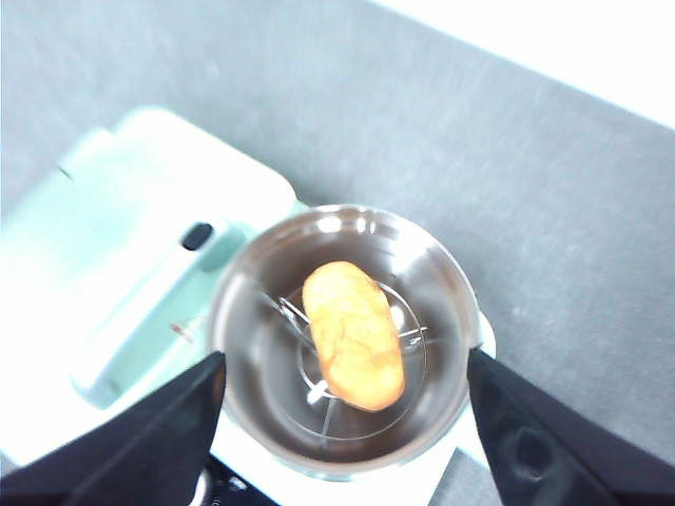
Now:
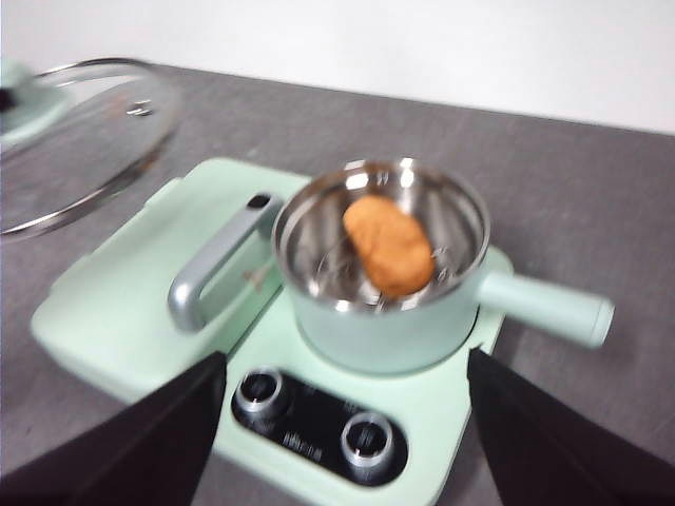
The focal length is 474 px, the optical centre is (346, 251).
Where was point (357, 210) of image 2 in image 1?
[321, 285]
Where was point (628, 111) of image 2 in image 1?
out of view
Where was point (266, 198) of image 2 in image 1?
[208, 230]
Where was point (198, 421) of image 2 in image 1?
on the gripper
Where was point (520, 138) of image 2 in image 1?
[546, 118]
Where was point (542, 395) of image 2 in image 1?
on the gripper
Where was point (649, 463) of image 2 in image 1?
on the gripper
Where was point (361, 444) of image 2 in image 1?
out of view
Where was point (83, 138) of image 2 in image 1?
out of view
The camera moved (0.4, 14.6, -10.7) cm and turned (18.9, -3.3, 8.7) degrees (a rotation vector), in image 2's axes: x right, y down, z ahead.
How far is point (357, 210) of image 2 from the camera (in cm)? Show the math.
In image 1: (321, 285)
Lens distortion: small
Without the rotation = (321, 285) rotated by (-18.9, 3.3, -8.7) degrees = (366, 453)
Disparity in y = 453 - 210 = 243 px
Pixels from centre = 453 - 251 = 202 px
Depth = (focal length × move down - pixels from centre × move ahead) / disparity = (474 × 14.6 - 202 × (-10.7)) / 243 = (6920.4 - (-2161.4)) / 243 = 9081.8 / 243 = 37.4 cm
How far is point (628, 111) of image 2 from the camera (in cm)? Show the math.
In image 1: out of view, so can't triangulate
Depth by eye ≈ 61.6 cm
